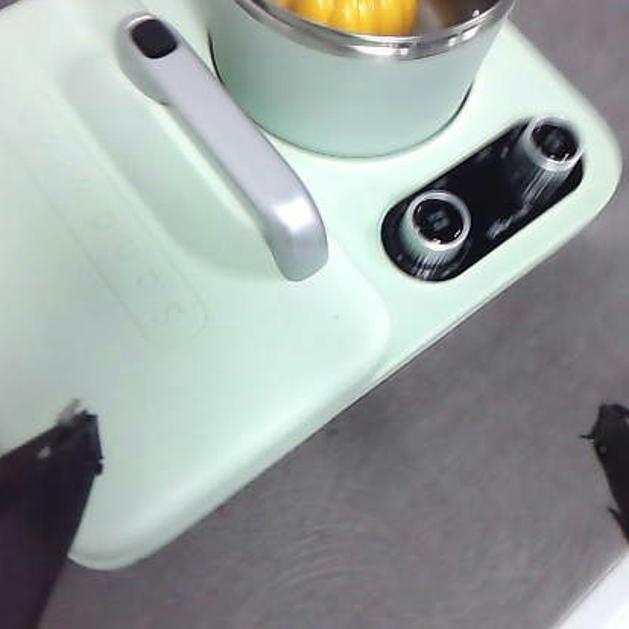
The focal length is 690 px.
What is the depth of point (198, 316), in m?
0.299
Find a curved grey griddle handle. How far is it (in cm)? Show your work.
Location: (225, 143)
Edge pixels: (127, 16), (322, 266)
Size in the image = √((322 − 127)² + (266 − 16)²) = 317 px
Physical size ≈ 14.0 cm
Depth = focal length × physical size ÷ size in the image = 690 × 14.0 ÷ 317 = 30.5 cm
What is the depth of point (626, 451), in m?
0.109
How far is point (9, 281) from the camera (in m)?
0.296
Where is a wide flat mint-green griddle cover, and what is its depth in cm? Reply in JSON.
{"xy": [81, 249], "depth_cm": 30.5}
